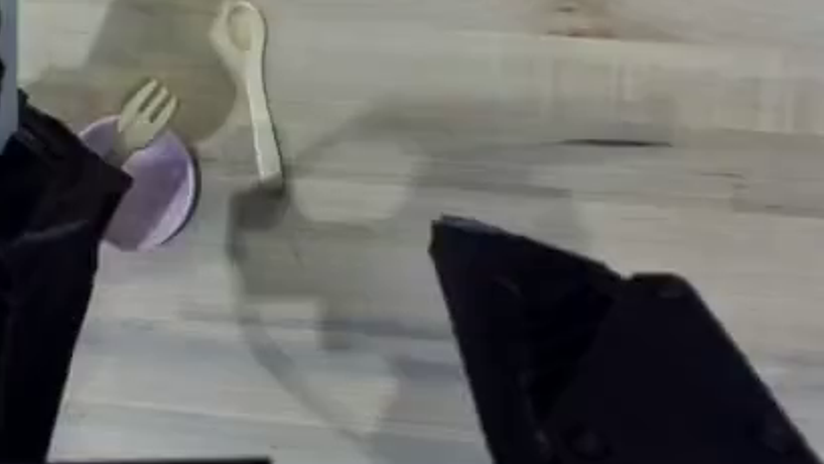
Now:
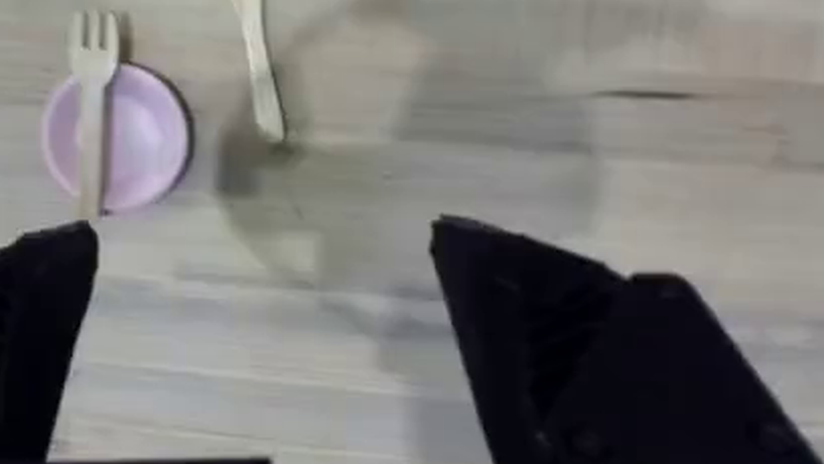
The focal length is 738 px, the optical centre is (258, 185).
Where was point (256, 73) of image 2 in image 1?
[257, 122]
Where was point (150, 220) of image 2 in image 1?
[158, 263]
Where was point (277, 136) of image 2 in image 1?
[276, 181]
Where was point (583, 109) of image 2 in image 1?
[554, 156]
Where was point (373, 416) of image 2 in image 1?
[370, 456]
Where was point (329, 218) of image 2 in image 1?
[325, 259]
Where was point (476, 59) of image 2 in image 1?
[457, 111]
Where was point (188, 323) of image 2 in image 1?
[190, 363]
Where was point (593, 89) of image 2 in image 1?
[565, 138]
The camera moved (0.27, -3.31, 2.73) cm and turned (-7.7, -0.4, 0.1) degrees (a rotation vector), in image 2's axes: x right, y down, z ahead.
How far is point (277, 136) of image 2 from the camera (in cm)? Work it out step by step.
In image 1: (276, 181)
Lens distortion: small
With the camera's turn undone = (276, 181) rotated by (7.7, 0.4, -0.1) degrees = (281, 81)
Disparity in y = 81 − 136 = -55 px
Pixels from centre = 81 − 185 = -104 px
Depth = (focal length × move down − pixels from centre × move ahead) / disparity = (738 × (-3.31) − (-104) × 2.73) / (-55) = (-2442.78 − (-283.92)) / (-55) = -2158.86 / (-55) = 39.3 cm
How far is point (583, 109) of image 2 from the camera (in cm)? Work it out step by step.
In image 1: (554, 156)
Lens distortion: small
With the camera's turn undone = (554, 156) rotated by (7.7, 0.4, -0.1) degrees = (564, 55)
Disparity in y = 55 − 109 = -54 px
Pixels from centre = 55 − 185 = -130 px
Depth = (focal length × move down − pixels from centre × move ahead) / disparity = (738 × (-3.31) − (-130) × 2.73) / (-54) = (-2442.78 − (-354.9)) / (-54) = -2087.88 / (-54) = 38.7 cm
